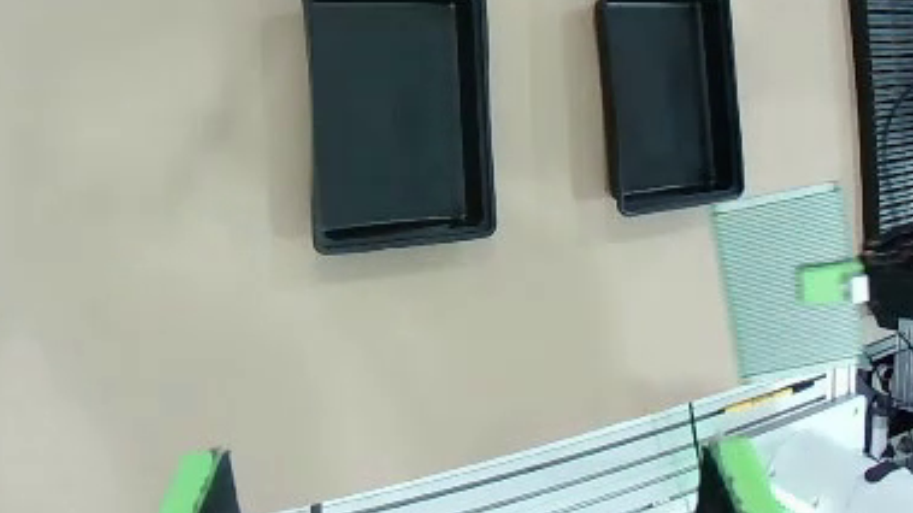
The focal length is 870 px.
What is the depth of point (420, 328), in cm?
65.4
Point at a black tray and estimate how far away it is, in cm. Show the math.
Pixel: (396, 46)
Endpoints: (315, 116), (488, 110)
Size in the image = √((488 - 315)² + (116 - 110)²) = 173 px
Physical size ≈ 12.7 cm
Distance = focal length · physical size / size in the image = 870 · 12.7 / 173 = 63.9 cm
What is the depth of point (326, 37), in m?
0.61
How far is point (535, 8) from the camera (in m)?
0.68
